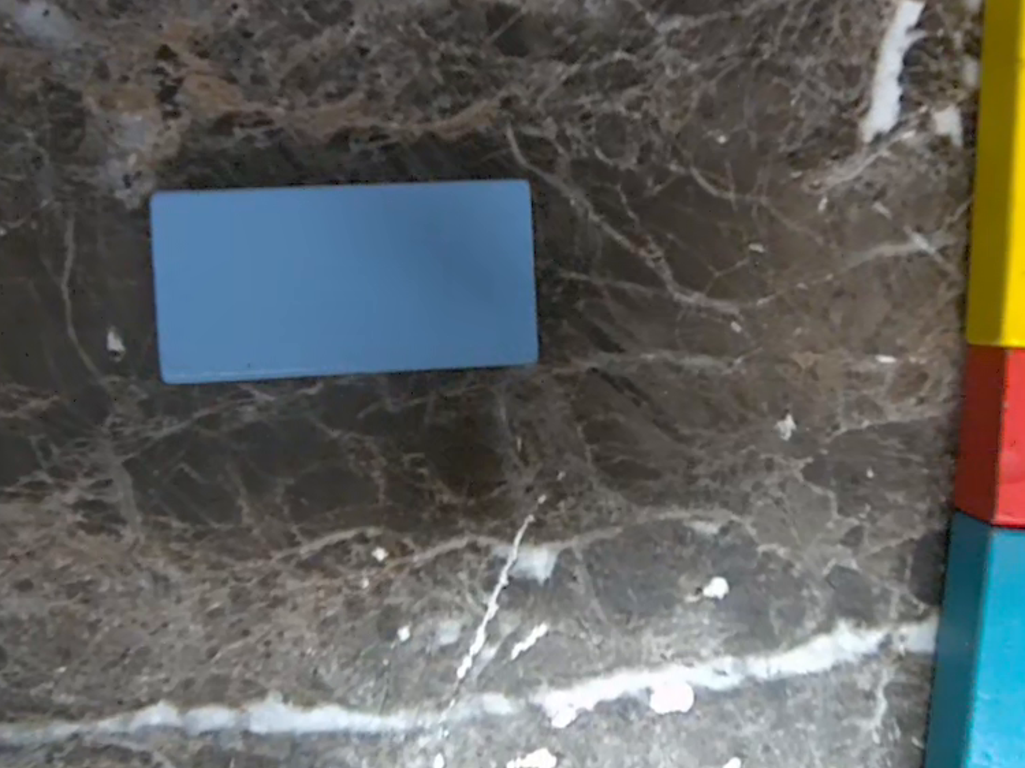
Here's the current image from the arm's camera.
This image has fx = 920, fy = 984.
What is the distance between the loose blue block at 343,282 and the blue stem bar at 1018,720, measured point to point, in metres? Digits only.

0.14

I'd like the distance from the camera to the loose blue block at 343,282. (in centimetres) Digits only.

15

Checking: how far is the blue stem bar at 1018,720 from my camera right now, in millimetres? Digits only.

163

